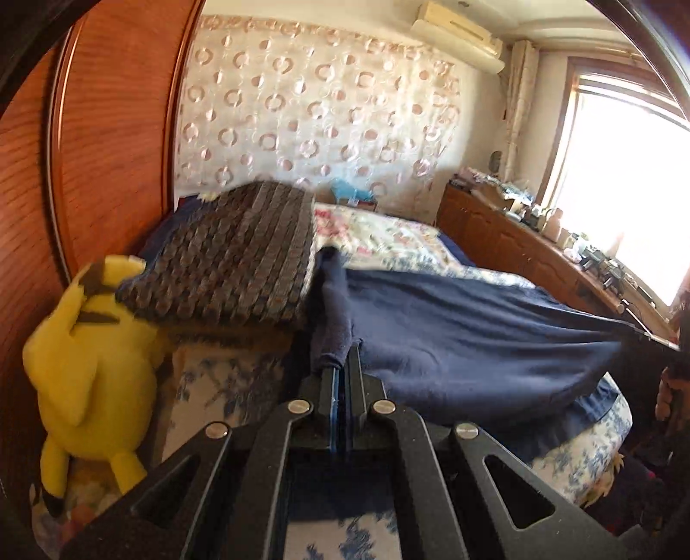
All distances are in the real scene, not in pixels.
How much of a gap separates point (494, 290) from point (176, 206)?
1.324 metres

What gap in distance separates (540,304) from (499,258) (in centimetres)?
140.2

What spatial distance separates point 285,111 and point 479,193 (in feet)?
5.304

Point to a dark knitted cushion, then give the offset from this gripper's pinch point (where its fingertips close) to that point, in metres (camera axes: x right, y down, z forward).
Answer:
(242, 263), offset (-0.096, -0.056, 0.111)

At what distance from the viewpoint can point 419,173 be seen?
2.047 meters

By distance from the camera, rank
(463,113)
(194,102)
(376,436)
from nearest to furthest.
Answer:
(376,436) → (194,102) → (463,113)

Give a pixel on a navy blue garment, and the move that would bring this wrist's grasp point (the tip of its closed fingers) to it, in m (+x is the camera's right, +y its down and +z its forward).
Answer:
(465, 332), offset (0.155, 0.024, 0.178)

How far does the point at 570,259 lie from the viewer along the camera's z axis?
43.96 inches

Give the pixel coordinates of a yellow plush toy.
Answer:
(85, 366)

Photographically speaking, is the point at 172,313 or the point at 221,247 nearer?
the point at 172,313

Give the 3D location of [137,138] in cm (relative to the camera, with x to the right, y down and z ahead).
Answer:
(-70.0, -50.1, 59.0)

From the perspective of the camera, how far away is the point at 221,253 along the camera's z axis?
25.4 centimetres

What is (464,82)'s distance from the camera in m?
1.611

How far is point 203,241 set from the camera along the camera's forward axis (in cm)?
26.1

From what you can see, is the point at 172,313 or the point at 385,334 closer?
the point at 172,313

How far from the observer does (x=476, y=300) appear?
38.2 centimetres

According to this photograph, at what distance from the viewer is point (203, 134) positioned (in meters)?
1.554

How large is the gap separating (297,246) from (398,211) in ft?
6.924

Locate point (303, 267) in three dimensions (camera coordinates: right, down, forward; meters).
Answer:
(-0.037, -0.018, 0.249)

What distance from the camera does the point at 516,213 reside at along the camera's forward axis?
159.5cm
